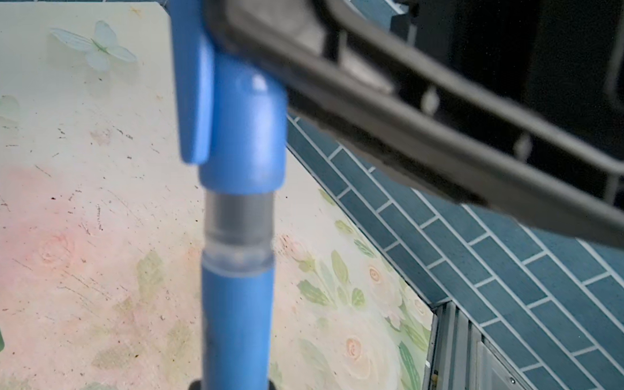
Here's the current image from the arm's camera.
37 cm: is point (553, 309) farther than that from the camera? Yep
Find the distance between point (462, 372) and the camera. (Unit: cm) 65.9
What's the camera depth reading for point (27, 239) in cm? 29.2
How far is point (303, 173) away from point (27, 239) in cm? 44.0
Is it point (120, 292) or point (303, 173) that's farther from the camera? point (303, 173)
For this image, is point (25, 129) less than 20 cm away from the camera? Nope
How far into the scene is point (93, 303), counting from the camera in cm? 30.8
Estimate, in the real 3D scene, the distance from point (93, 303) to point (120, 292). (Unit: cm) 2.6
